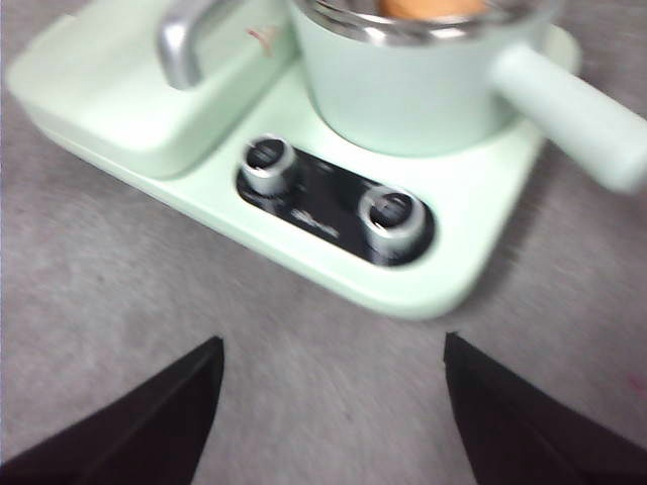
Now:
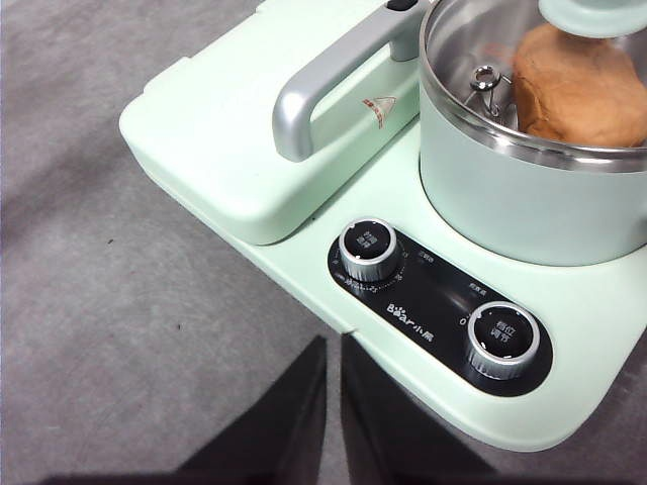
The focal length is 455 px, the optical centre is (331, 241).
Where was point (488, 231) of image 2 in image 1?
[375, 132]
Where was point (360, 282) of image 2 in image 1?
[267, 197]
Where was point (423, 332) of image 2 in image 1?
[327, 229]
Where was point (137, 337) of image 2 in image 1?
[60, 296]
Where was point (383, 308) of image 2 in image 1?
[290, 215]
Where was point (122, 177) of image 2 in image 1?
[24, 149]
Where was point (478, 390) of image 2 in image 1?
[379, 267]
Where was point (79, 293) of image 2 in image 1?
out of view
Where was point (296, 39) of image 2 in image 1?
out of view
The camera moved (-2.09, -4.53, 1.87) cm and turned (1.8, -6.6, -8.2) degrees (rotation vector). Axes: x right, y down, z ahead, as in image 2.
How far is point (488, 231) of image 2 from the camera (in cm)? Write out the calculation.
Match in image 1: (375, 132)
Lens distortion: small
Corrected for the turn = (375, 132) rotated by (-1.8, 6.6, 8.2) degrees = (442, 156)
Parallax in y = 156 - 231 = -75 px
Pixels from centre = 156 - 241 = -85 px
Depth = (focal length · move down - pixels from centre · move ahead) / parallax = (455 · (-4.53) - (-85) · 1.87) / (-75) = (-2061.15 - (-158.95)) / (-75) = -1902.2 / (-75) = 25.4 cm
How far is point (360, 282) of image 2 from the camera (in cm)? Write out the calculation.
Match in image 1: (267, 197)
Lens distortion: small
Corrected for the turn = (267, 197) rotated by (-1.8, 6.6, 8.2) degrees = (326, 207)
Parallax in y = 207 - 282 = -75 px
Pixels from centre = 207 - 241 = -34 px
Depth = (focal length · move down - pixels from centre · move ahead) / parallax = (455 · (-4.53) - (-34) · 1.87) / (-75) = (-2061.15 - (-63.58)) / (-75) = -1997.57 / (-75) = 26.6 cm
